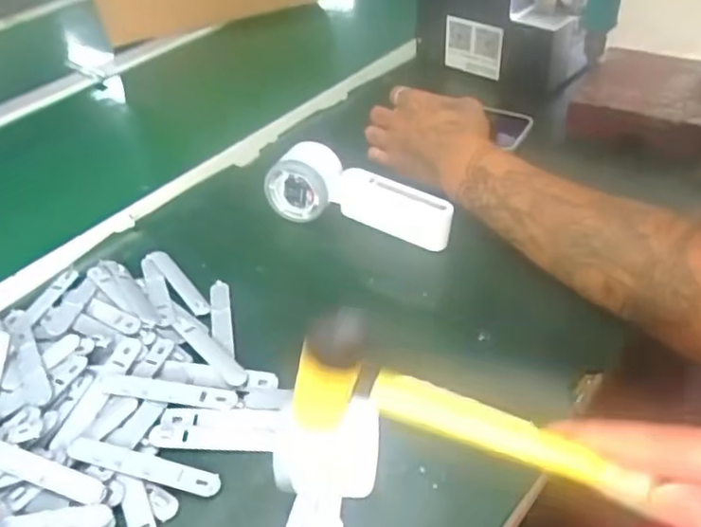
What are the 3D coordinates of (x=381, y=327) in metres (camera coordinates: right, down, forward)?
(0.024, 0.050, 0.503)

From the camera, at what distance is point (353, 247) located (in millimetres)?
567

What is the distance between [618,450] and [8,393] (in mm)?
381

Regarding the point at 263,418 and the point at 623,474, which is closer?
the point at 623,474

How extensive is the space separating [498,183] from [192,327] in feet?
0.868

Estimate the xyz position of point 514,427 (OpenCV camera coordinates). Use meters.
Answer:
(0.067, 0.067, 0.265)

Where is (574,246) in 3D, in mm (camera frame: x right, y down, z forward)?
(162, -12, 471)

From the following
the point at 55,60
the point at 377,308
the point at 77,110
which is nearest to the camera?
the point at 377,308

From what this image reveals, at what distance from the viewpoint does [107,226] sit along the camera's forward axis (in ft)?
2.024

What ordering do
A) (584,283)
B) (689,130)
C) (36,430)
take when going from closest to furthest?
(36,430), (584,283), (689,130)

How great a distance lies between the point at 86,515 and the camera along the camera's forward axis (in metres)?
0.369

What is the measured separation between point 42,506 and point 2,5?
1.215 m

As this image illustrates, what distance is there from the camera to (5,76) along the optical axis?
1.089 m

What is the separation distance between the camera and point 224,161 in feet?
2.269

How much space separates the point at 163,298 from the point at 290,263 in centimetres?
10.8

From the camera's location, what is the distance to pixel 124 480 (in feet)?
1.279

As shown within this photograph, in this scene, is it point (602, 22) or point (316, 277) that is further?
point (602, 22)

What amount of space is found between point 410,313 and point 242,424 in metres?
0.160

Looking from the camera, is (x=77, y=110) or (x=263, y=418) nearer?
(x=263, y=418)

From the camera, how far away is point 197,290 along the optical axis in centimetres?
52.5

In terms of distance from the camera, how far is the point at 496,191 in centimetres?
52.0

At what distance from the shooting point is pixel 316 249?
0.566m

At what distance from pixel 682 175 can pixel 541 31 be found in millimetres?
237
